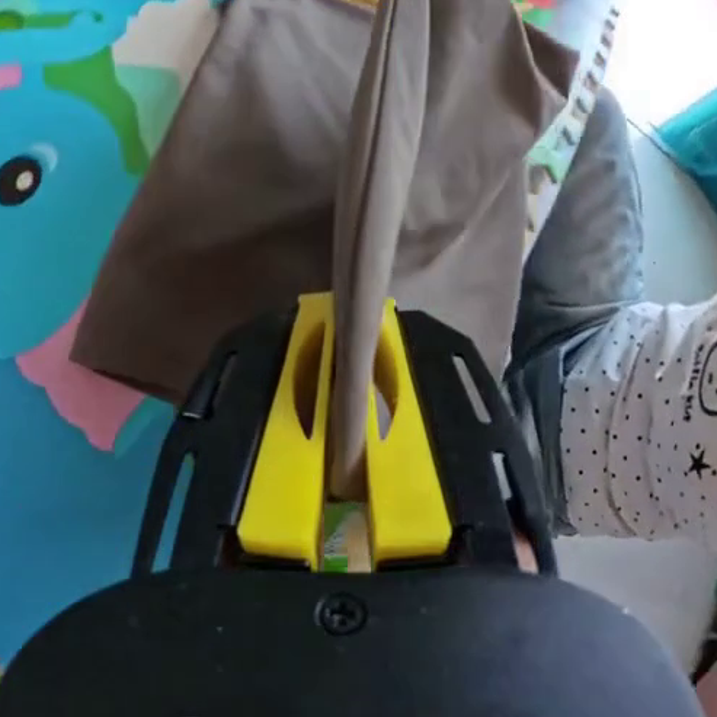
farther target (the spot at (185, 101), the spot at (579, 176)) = spot at (579, 176)
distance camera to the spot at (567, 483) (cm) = 62.3
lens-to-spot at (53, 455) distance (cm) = 26.4
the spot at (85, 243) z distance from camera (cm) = 28.7
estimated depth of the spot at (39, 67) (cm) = 27.7
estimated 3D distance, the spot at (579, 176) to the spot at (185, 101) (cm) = 64.0
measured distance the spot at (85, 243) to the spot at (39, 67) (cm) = 23.2
